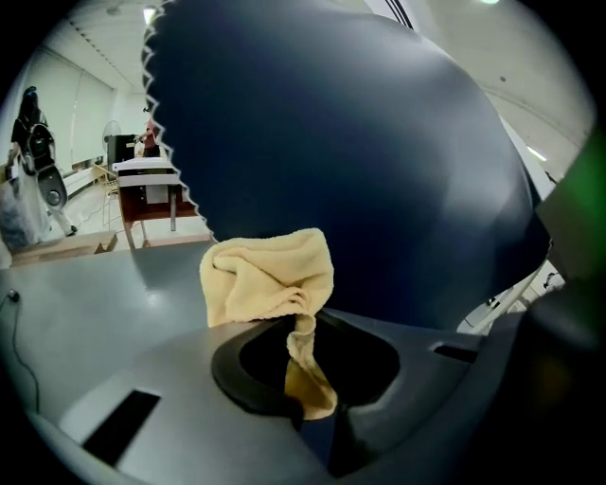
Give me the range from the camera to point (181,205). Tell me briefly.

The distance from the camera to point (181,205) is 83.7 centimetres.

